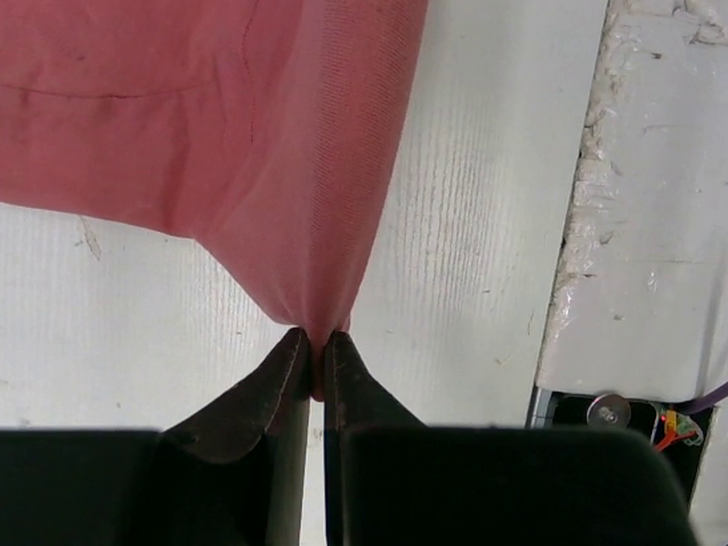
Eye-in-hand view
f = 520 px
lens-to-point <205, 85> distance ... 282 mm.
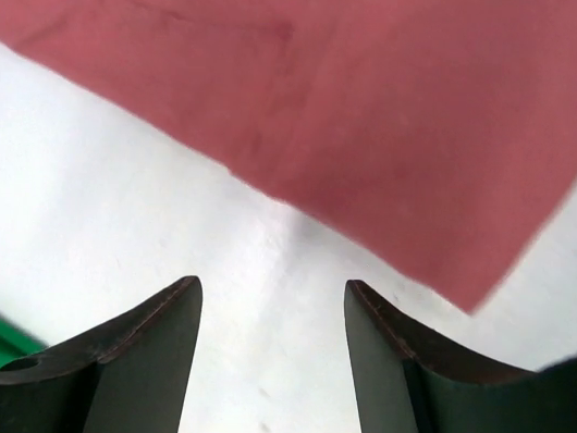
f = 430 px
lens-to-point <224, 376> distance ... 313 mm.
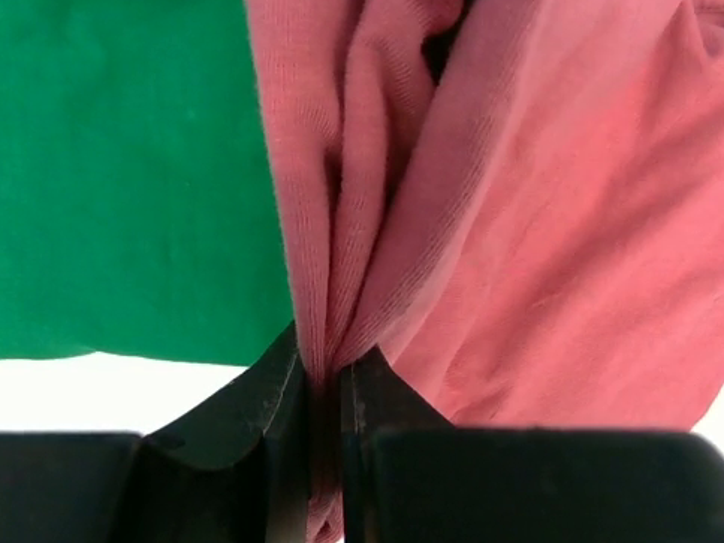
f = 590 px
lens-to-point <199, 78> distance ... 231 mm.
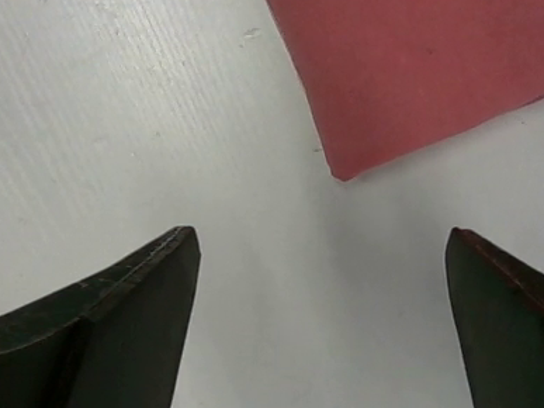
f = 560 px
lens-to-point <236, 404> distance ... 261 mm.
